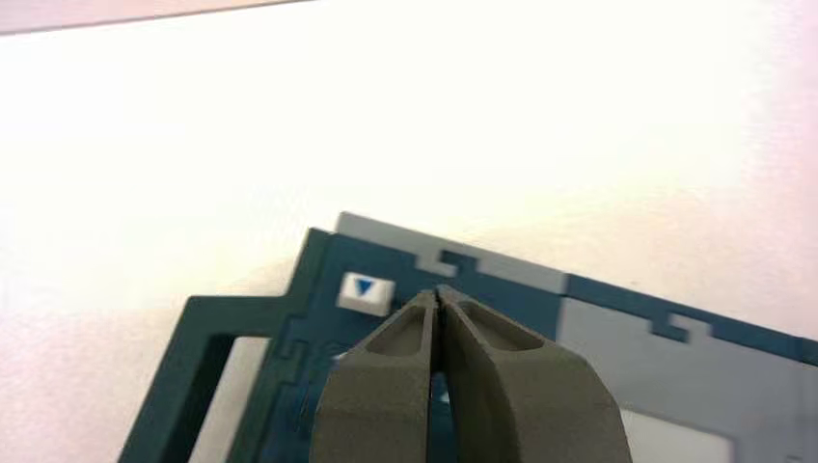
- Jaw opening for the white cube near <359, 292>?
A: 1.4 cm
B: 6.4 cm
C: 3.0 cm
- A
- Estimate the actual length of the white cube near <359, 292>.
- 2.0 cm
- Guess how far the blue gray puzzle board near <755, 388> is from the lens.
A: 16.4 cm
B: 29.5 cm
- A
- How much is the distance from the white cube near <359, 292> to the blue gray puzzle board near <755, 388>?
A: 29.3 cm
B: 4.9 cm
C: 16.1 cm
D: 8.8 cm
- C
